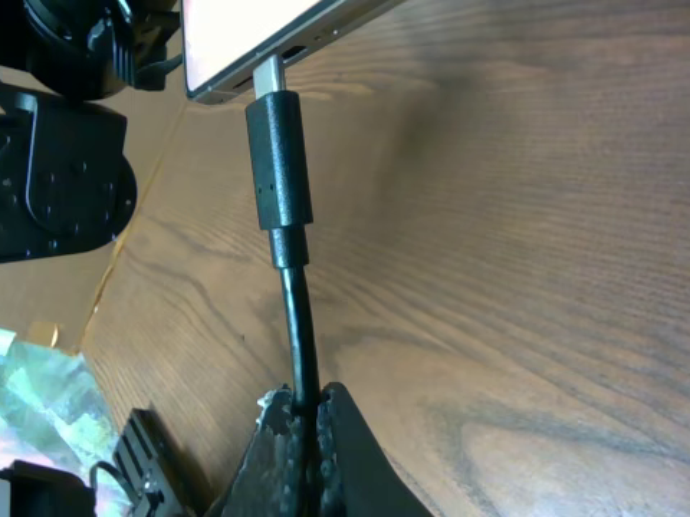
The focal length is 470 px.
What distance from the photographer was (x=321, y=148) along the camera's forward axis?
43.6cm

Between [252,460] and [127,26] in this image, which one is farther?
[127,26]

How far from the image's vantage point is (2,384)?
70.2 cm

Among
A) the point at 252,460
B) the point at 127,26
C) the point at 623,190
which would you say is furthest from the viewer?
the point at 623,190

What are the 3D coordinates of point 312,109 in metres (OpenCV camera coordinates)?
(-0.034, -0.152, 0.473)

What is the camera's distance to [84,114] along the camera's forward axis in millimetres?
171

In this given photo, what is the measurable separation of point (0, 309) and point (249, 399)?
561 millimetres

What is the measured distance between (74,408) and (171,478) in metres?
0.504

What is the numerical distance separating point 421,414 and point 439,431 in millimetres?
14

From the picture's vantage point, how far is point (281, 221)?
0.297ft

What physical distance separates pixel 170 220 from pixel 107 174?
19.30 inches

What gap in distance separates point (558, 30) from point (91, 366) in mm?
720

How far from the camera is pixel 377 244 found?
343mm

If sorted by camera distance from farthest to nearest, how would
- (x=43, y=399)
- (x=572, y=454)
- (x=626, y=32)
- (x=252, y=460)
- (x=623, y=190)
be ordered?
(x=43, y=399)
(x=626, y=32)
(x=623, y=190)
(x=572, y=454)
(x=252, y=460)

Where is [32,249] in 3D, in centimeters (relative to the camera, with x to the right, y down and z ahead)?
(-12.7, -0.4, 17.7)

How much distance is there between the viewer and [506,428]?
238mm

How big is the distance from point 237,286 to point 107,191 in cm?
27.7

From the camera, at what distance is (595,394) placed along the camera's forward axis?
8.55 inches

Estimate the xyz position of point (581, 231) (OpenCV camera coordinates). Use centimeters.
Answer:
(11.8, -1.3, 24.7)

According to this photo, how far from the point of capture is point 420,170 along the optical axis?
0.339m

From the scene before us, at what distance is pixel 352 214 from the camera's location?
0.374 metres

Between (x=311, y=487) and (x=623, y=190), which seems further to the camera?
(x=623, y=190)

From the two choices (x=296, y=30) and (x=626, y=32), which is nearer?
(x=296, y=30)
